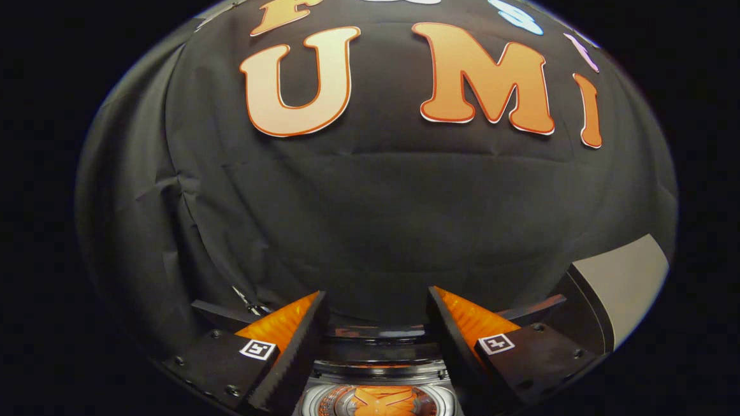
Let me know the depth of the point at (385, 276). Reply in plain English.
The estimated depth of the point at (385, 276) from the camera is 0.630 m.
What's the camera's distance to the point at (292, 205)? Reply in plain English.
The camera sees the point at (292, 205) at a depth of 0.557 m.
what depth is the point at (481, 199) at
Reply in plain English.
The distance from the camera to the point at (481, 199) is 0.476 m.
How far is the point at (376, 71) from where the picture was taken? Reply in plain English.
The point at (376, 71) has a depth from the camera of 0.361 m.
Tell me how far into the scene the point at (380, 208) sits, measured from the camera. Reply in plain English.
The point at (380, 208) is at a depth of 0.523 m.
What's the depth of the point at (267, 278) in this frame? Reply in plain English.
The point at (267, 278) appears at a camera distance of 0.702 m.
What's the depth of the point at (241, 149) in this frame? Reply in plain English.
The point at (241, 149) has a depth from the camera of 0.492 m.
